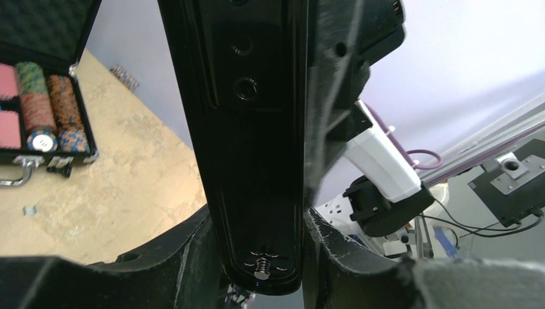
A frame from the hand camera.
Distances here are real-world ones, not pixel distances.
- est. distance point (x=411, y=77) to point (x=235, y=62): 705 mm
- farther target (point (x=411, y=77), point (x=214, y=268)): Point (x=411, y=77)
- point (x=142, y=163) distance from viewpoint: 620 mm
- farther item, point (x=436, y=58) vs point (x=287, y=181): Point (x=436, y=58)
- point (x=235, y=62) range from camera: 73 mm
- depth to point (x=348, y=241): 88 mm
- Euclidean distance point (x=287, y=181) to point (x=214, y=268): 48 mm
